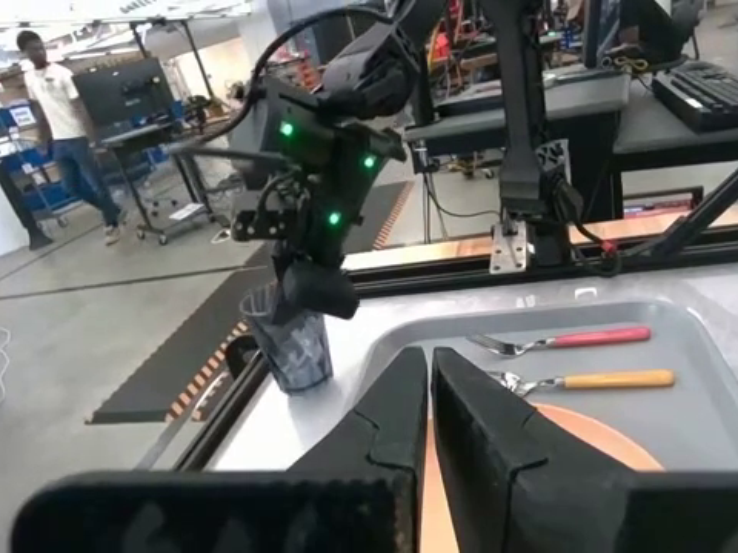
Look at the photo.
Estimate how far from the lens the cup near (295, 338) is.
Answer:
21.7 inches
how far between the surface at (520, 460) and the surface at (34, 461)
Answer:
101.7 inches
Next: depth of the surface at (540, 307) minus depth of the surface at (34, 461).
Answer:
-58.0 inches
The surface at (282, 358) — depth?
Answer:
22.2 inches
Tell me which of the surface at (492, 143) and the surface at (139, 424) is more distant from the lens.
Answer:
the surface at (139, 424)
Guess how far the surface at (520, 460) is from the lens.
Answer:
2.3 inches
